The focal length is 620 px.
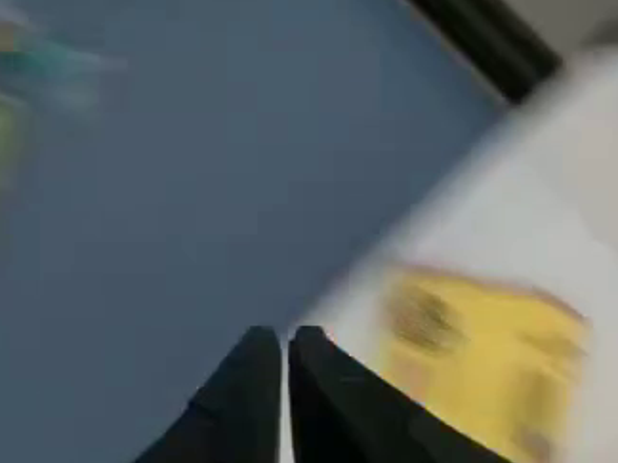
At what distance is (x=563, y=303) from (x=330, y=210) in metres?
0.09

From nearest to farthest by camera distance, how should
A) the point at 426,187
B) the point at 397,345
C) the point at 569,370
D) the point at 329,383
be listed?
1. the point at 329,383
2. the point at 397,345
3. the point at 569,370
4. the point at 426,187

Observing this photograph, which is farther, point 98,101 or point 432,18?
point 432,18

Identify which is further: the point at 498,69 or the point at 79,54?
the point at 498,69

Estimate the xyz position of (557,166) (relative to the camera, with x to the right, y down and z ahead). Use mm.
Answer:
(85, -22, 228)

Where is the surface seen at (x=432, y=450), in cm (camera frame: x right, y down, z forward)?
(1.2, 2.3, 6.6)

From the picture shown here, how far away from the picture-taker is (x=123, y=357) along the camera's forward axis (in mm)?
236

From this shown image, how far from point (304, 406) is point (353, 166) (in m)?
0.19

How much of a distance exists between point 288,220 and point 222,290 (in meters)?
0.04

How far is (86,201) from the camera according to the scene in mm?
244

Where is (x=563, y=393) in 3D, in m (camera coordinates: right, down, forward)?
(0.091, 0.059, 0.236)

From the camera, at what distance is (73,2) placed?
257 millimetres

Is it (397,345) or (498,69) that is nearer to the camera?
(397,345)

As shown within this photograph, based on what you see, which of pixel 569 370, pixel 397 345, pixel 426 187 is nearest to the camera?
pixel 397 345

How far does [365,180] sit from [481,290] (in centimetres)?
7.4

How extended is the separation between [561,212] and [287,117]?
0.11 metres

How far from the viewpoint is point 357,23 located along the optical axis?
0.922ft

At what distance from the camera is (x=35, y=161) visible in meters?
0.24

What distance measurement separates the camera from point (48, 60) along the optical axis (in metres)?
0.25

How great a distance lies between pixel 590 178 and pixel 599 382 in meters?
0.08

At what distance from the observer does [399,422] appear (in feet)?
0.23

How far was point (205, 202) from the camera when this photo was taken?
0.25m

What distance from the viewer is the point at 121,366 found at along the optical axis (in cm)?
23.5
